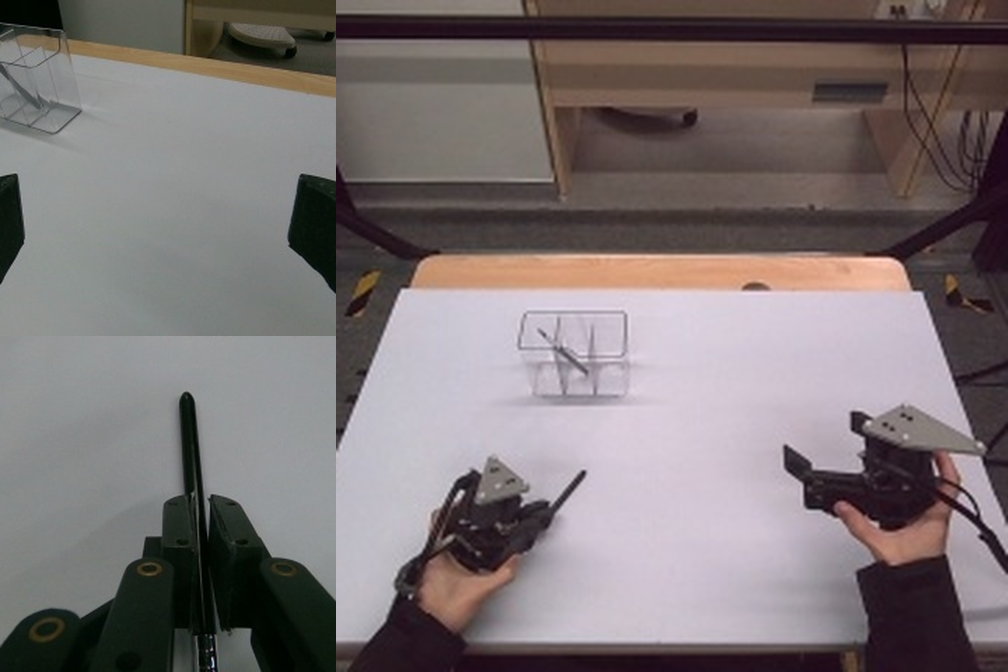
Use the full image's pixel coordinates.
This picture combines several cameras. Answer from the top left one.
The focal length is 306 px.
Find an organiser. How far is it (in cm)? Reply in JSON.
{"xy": [21, 77], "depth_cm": 32.1}
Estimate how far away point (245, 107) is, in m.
0.367
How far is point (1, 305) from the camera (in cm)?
21.8
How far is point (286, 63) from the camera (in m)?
1.648
